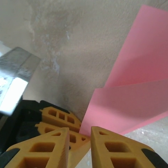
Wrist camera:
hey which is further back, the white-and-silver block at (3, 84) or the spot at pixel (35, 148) The white-and-silver block at (3, 84)
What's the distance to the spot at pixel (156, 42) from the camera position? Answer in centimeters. About 10.6 cm
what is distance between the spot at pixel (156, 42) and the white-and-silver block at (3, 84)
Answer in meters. About 0.114 m
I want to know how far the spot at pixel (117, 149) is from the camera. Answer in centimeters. About 7.4 cm
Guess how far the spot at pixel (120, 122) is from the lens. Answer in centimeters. About 13.6 cm
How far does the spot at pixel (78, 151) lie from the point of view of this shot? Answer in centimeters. About 12.9 cm
